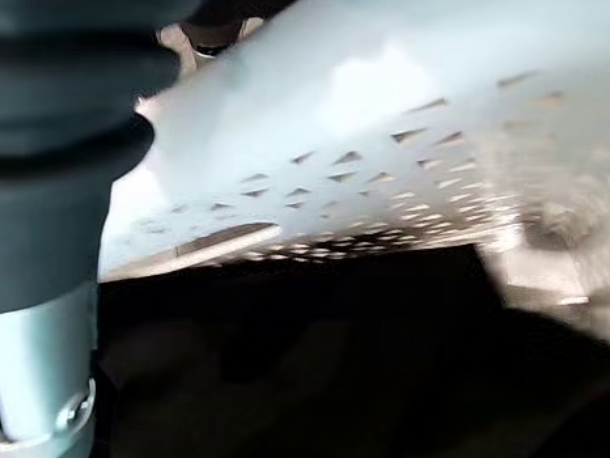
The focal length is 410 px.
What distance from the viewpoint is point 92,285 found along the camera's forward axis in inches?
2.59

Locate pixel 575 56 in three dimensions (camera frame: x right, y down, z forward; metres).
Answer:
(0.037, -0.024, 0.062)

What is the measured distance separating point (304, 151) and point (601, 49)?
4.4cm

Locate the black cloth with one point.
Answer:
(354, 422)

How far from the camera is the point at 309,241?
0.478 feet

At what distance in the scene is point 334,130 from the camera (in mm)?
72

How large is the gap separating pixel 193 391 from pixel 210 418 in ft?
0.037

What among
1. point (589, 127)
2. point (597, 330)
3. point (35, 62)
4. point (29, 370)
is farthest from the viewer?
point (597, 330)

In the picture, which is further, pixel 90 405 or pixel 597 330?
pixel 597 330

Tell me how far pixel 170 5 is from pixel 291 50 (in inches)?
0.87

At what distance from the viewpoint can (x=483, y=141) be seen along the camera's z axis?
8.5 centimetres

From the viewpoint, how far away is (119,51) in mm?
48

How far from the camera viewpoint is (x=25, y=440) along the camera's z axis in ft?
0.235

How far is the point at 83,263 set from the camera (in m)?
0.059

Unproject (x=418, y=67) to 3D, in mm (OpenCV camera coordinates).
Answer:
(16, -24, 63)

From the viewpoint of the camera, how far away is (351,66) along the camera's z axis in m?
0.065

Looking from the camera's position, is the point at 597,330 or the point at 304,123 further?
the point at 597,330

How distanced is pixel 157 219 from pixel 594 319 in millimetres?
184
